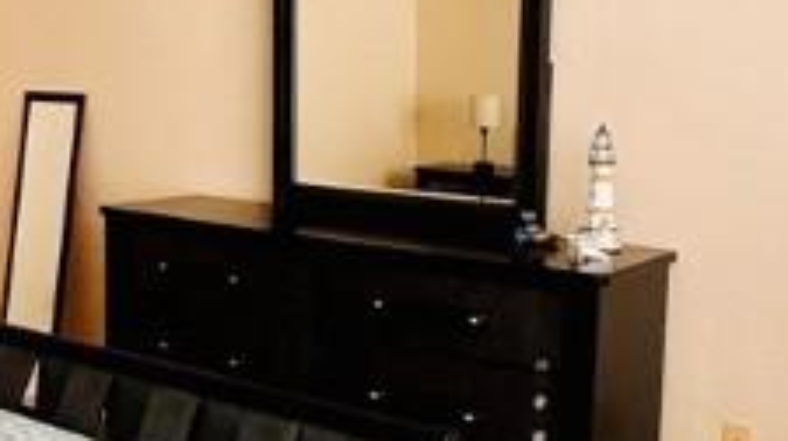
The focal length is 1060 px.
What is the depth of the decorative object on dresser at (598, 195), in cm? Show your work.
Endpoints: (598, 124), (597, 266)
True size: about 34.1 cm
Size in pixels = sqrt((598 - 597)^2 + (266 - 124)^2) = 142 px
Distance from the camera = focal length * true size / size in pixels = 1060 * 34.1 / 142 = 254.5 cm
